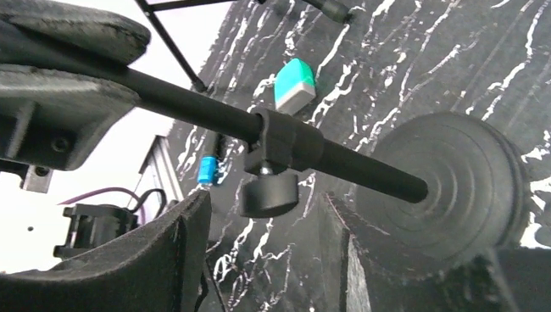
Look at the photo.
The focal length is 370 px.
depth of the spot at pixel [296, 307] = 311 millimetres
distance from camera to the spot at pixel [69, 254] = 408 millimetres
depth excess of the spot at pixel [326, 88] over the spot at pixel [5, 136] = 223 millimetres
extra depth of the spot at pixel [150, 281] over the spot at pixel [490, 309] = 43 millimetres
